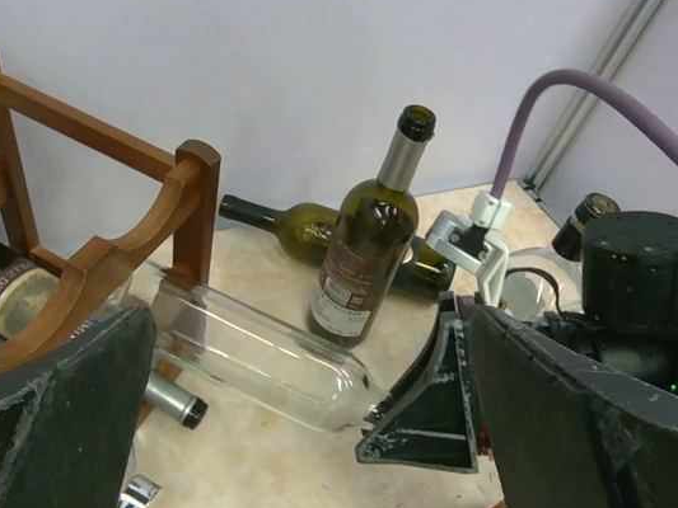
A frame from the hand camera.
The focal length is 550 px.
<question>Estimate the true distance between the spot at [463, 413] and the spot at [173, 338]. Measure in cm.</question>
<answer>The distance is about 19.7 cm.</answer>
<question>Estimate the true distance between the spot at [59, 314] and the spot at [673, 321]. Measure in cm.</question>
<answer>The distance is about 33.7 cm.</answer>
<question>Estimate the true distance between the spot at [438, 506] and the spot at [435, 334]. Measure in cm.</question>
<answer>The distance is about 25.6 cm.</answer>
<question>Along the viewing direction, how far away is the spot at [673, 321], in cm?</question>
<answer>I'd say 30.9 cm.</answer>
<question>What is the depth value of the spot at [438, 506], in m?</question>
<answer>That's 0.528 m.</answer>
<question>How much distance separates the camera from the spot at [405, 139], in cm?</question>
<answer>Close to 43.7 cm.</answer>
